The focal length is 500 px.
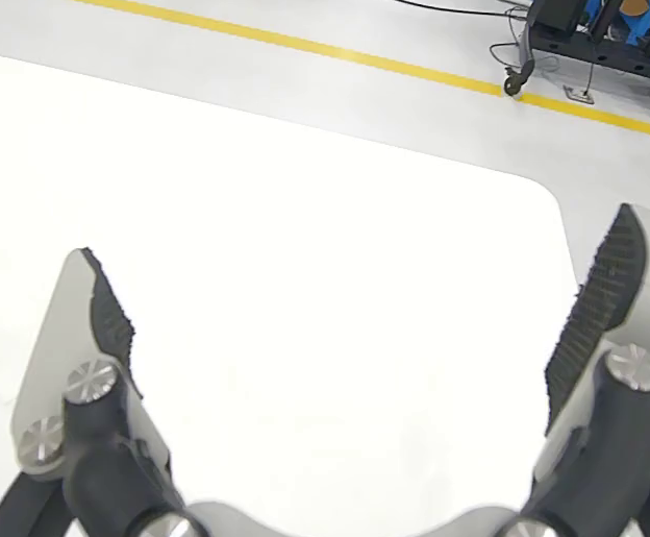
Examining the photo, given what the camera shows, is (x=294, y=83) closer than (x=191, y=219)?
No

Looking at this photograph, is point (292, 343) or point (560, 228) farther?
point (560, 228)

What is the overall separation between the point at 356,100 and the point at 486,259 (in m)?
1.462

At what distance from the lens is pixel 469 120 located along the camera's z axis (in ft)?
5.717

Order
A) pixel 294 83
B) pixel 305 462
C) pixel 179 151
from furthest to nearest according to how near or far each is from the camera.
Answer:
1. pixel 294 83
2. pixel 179 151
3. pixel 305 462

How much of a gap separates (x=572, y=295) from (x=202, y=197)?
0.913 feet

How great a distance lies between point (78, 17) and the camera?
1.776 meters

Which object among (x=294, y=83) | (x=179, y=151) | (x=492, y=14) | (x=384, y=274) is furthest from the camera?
(x=492, y=14)

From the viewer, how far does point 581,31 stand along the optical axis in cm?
200.7

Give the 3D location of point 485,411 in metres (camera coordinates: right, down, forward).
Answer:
(0.095, 0.082, 0.295)

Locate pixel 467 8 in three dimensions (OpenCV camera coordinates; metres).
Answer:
(0.738, -1.321, 2.381)

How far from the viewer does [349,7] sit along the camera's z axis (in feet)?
7.155

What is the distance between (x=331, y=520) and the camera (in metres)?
0.247

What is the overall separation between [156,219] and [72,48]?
167.7 cm

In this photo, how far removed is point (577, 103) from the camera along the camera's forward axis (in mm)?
1941

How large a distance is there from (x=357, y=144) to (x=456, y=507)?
289mm

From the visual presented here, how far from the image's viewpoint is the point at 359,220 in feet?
1.221

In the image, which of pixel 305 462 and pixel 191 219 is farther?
pixel 191 219

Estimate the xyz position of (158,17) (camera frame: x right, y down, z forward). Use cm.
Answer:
(-65.1, -99.3, 186.3)

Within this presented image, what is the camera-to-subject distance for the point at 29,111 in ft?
1.284

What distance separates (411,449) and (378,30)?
84.51 inches

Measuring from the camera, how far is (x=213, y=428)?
0.263 metres

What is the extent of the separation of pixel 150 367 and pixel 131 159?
0.176 metres
